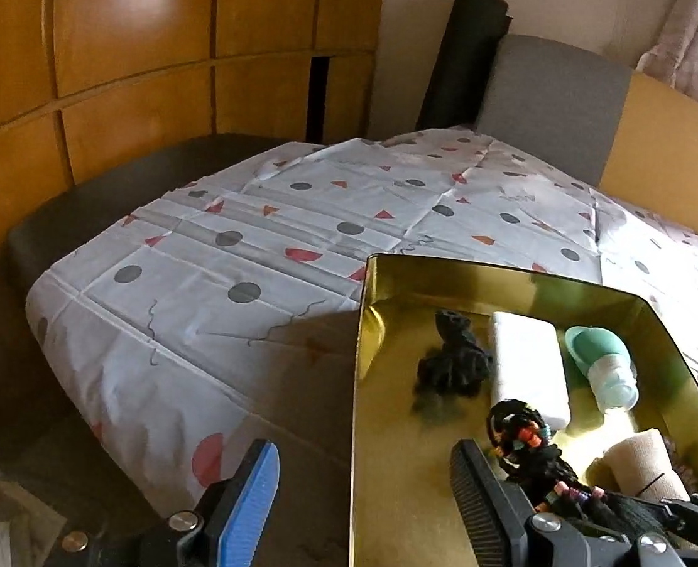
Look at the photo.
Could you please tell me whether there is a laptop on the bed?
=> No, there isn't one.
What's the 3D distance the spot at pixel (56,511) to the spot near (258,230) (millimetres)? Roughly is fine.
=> 538 millimeters
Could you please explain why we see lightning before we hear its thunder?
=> Light travels much faster through air than sound does.
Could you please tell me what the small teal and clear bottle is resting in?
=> A shiny gold-coloured tray
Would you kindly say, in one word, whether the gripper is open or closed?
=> Open
